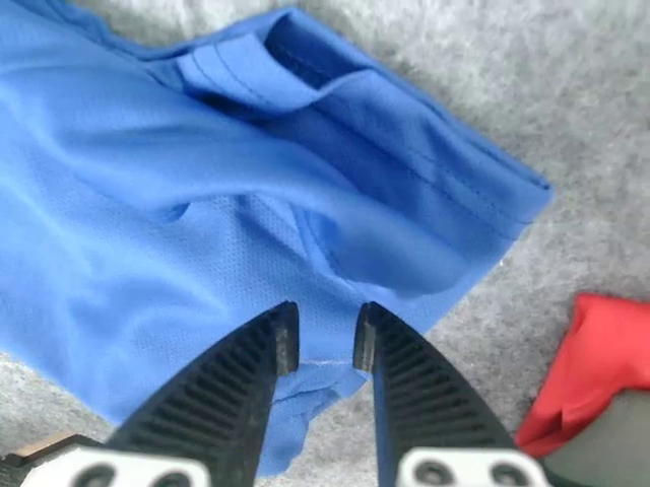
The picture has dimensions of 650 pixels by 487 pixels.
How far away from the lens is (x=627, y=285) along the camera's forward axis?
0.15 metres

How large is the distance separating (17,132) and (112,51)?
0.04m

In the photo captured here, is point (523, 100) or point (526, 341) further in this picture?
point (526, 341)

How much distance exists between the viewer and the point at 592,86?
120 millimetres

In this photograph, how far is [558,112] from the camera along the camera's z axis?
0.12 m

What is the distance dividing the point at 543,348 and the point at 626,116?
8.8 cm

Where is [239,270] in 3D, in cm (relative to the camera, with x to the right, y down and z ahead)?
(-3.1, 0.9, 15.0)

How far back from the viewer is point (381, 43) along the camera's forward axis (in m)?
0.12

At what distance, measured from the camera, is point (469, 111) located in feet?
0.42

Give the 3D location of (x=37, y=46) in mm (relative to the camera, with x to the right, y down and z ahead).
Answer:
(-77, -51, 117)

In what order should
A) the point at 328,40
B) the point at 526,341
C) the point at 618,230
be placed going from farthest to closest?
the point at 526,341
the point at 618,230
the point at 328,40

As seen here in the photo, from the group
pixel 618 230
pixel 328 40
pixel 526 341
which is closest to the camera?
pixel 328 40

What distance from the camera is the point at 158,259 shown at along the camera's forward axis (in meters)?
0.15

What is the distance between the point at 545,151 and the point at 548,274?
0.04m

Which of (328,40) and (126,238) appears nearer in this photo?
(328,40)

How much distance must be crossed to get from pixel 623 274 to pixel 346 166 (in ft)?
0.32

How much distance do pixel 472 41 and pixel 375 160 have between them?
0.128 ft

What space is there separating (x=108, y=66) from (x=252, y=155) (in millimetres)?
44

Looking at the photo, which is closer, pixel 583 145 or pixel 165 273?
pixel 583 145

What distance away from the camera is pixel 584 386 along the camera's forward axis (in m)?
0.16

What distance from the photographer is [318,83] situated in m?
0.12

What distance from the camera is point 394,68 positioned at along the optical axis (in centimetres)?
12.2

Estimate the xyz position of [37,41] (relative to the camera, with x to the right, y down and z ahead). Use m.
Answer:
(-0.076, -0.052, 0.117)
